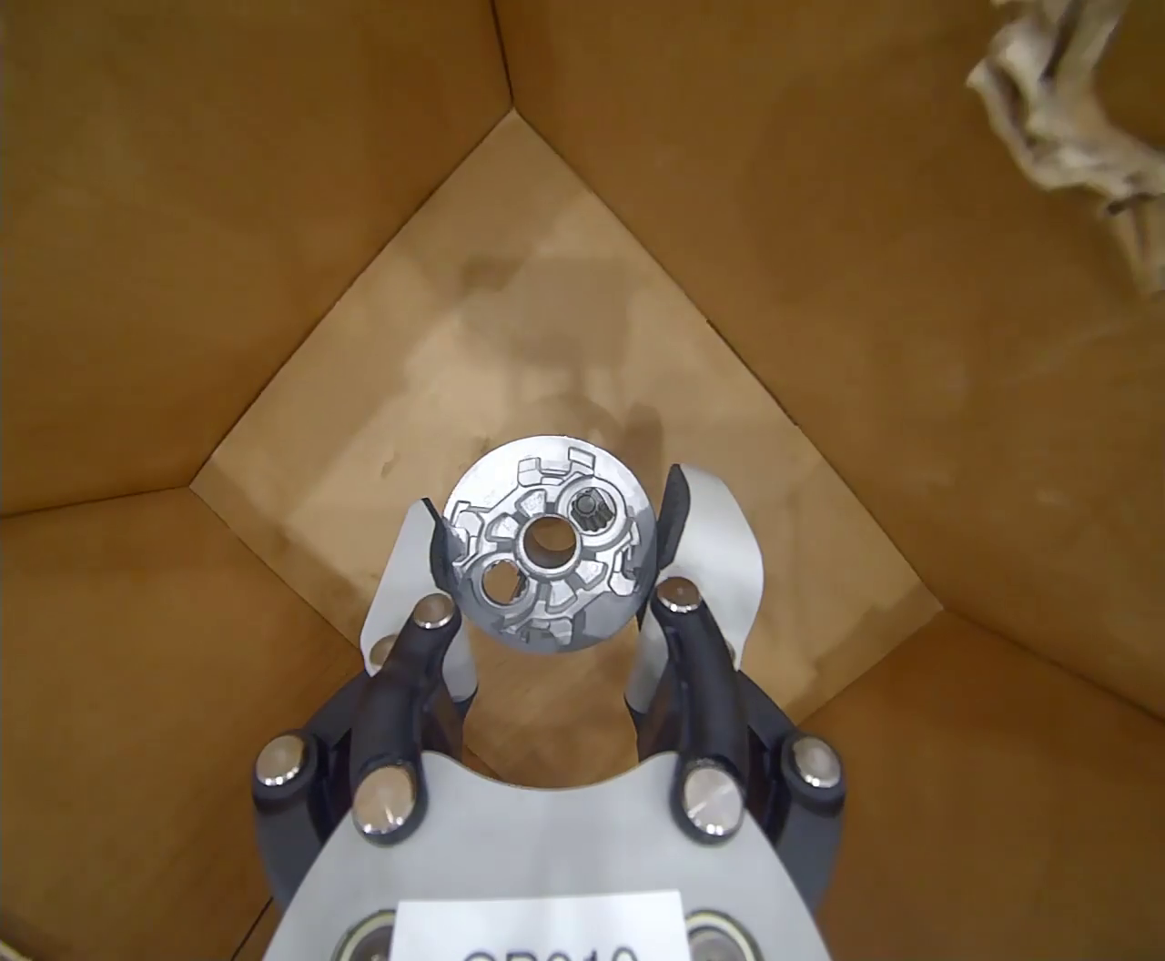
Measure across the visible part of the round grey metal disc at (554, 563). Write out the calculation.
Real size ≈ 5.7 cm
Endpoints: (540, 436), (565, 651)
Size in the image = √((565 − 540)² + (651 − 436)²) = 216 px
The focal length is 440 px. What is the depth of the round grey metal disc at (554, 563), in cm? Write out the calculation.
Depth = focal length × real size / size in the image = 440 × 5.7 / 216 = 11.6 cm
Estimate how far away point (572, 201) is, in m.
0.170
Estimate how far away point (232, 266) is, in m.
0.125
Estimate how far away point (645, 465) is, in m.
0.186
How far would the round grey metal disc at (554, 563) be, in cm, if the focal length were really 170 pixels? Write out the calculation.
Depth = focal length × real size / size in the image = 170 × 5.7 / 216 = 4.5 cm
